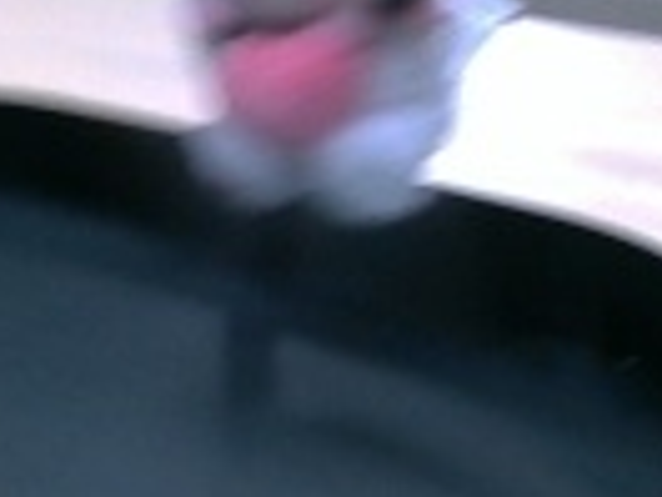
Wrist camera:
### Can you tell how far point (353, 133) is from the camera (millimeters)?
Somewhere near 205 millimeters.

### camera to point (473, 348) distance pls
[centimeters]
About 25.2 centimeters.

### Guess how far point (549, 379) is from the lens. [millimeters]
It's 241 millimeters away.

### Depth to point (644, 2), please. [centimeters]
Maybe 144.0 centimeters.

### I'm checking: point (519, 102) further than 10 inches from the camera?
yep

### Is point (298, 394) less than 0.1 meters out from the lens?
nope

